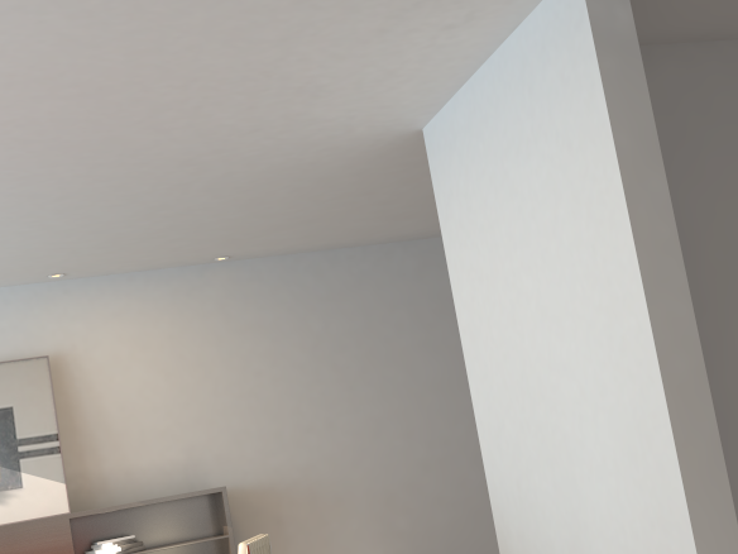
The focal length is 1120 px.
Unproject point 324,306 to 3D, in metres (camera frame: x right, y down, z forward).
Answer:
(-0.41, 0.28, 10.33)

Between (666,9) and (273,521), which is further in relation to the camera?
(273,521)

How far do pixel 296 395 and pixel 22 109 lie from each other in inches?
196

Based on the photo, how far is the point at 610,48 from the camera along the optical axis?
4941mm

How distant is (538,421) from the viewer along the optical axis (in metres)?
5.92

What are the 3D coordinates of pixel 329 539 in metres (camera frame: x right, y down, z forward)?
(-0.35, 2.34, 9.91)

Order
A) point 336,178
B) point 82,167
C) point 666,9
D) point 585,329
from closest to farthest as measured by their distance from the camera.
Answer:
1. point 585,329
2. point 666,9
3. point 82,167
4. point 336,178

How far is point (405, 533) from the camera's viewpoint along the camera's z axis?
1010cm

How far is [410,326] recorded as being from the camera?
1051cm

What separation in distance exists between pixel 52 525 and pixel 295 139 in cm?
387

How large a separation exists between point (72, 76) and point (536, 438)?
298 centimetres

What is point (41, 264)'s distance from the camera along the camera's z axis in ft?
29.7

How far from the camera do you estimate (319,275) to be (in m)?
10.4

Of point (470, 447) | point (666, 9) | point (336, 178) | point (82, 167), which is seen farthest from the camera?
point (470, 447)

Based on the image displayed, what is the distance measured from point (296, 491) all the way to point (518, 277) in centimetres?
463

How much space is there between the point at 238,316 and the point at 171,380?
823 millimetres

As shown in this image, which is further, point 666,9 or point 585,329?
point 666,9

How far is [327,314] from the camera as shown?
10.3 m

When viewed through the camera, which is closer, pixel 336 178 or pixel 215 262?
pixel 336 178

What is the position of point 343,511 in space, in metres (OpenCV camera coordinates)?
(-0.23, 2.11, 9.99)

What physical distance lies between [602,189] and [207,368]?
5659 mm

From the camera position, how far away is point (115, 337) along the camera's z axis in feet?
32.1

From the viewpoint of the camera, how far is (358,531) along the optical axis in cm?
999
